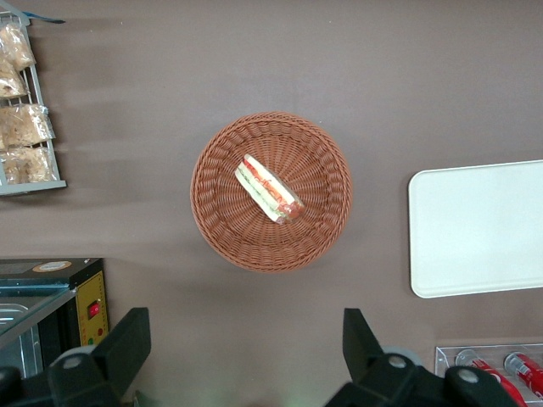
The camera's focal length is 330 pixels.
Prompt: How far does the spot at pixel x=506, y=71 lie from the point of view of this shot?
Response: Roughly 611 millimeters.

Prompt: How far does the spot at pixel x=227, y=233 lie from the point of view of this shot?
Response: Roughly 613 millimeters.

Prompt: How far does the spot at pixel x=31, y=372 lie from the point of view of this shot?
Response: Roughly 542 millimeters.

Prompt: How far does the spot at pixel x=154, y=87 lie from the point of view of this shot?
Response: Roughly 598 millimeters.

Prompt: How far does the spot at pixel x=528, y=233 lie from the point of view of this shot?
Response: Roughly 649 millimeters.

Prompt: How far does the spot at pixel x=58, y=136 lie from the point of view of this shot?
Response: Roughly 605 millimeters.

